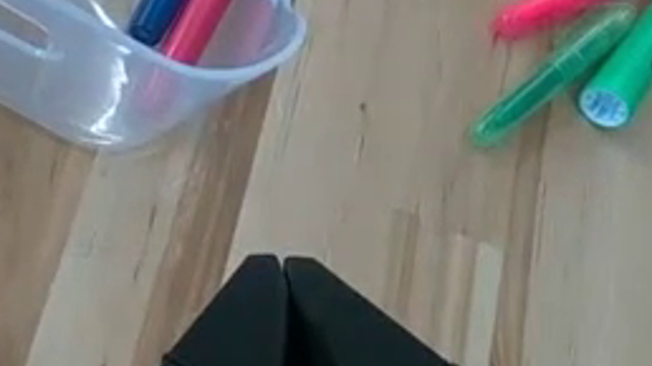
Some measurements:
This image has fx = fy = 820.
Depth of the spot at (x=120, y=306) from the viewer (centimeters)? A rough figure will do.
21 centimeters.
Where along the depth axis is the spot at (x=597, y=59), counting from the camera (centimeters)? A rough figure will do.
30 centimeters.
Is it more than 50 centimeters from the camera to the spot at (x=175, y=321)? Answer yes or no.
No.
In this picture, how far from the camera is the spot at (x=82, y=268) (centimeters)? A rough figure will do.
21 centimeters.
Camera distance of the spot at (x=274, y=205) (centimeters)? A rough figure will do.
24 centimeters.
Estimate depth: the spot at (x=155, y=266). (in centimeters) A rough figure will do.
22 centimeters.
Where along the depth axis is the spot at (x=185, y=306), counting from the camera (centimeters)? A rough figure will do.
22 centimeters.
Please determine how far apart the spot at (x=82, y=268) and the spot at (x=185, y=306) are. (in centimeters) A rough figure will do.
3 centimeters.
